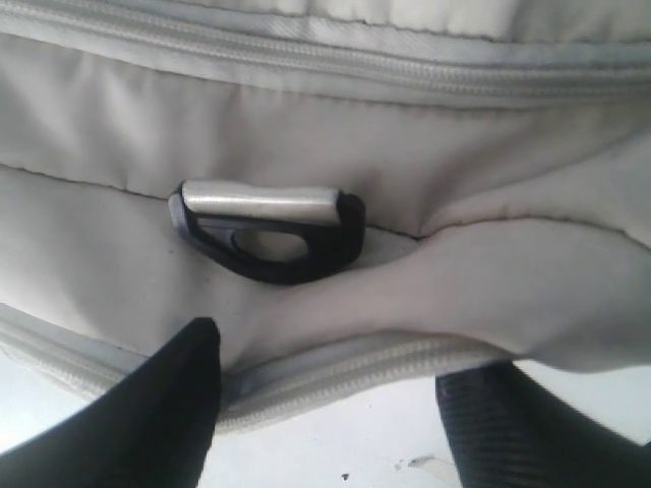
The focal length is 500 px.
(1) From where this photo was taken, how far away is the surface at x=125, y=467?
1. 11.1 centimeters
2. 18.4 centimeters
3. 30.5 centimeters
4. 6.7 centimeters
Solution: 4.
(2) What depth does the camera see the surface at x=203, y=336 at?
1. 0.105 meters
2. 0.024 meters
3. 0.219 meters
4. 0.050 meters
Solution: 1.
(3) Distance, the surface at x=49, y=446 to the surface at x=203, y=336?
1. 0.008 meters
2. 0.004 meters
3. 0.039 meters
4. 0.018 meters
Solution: 3.
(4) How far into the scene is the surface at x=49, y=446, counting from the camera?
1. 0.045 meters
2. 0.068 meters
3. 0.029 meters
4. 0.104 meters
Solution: 2.
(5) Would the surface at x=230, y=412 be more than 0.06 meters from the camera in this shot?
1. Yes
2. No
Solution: 1.
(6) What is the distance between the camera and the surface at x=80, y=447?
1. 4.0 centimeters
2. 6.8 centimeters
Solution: 2.
